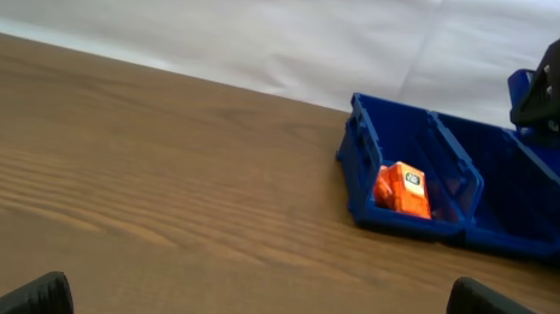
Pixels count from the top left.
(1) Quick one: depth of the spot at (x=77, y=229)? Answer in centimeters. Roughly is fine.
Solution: 30 centimeters.
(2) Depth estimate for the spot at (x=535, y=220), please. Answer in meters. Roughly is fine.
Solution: 0.41 meters.
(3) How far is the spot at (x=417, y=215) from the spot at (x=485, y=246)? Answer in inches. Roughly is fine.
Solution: 3 inches.
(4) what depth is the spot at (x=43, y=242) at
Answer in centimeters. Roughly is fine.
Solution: 28 centimeters.
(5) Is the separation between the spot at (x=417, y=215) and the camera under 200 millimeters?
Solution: No.
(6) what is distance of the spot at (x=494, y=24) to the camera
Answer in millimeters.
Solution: 554 millimeters.
